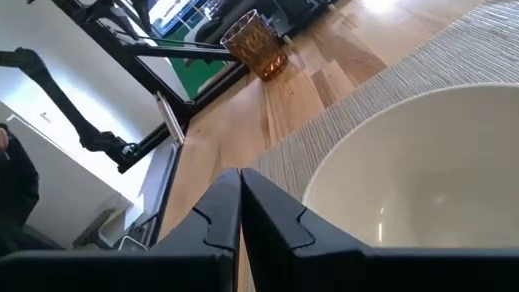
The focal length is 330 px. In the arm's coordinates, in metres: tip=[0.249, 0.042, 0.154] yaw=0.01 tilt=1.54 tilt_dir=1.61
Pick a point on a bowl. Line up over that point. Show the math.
Bowl: pixel (406, 184)
Going straight down, the gripper lands: below the picture
Gap right in the picture ≈ 0.043 m
Gap up in the picture ≈ 0.098 m
Picture right, in the arm's axes = (cos(yaw), sin(yaw)) = (cos(0.01), sin(0.01)) = (1.000, 0.010)
Picture up, in the arm's axes = (-sin(yaw), cos(yaw)) = (-0.010, 1.000)
Move = gap right * picture right + gap up * picture up = 0.043 * (1.000, 0.010) + 0.098 * (-0.010, 1.000) = (0.042, 0.098) m
New position = tip + move = (0.249, 0.042) + (0.042, 0.098) = (0.291, 0.140) m
Distance to move = sqrt(0.042^2 + 0.098^2) = 0.107 m
Lined up before moving (within 0.02 m)? 0.107 >= 0.02, so no
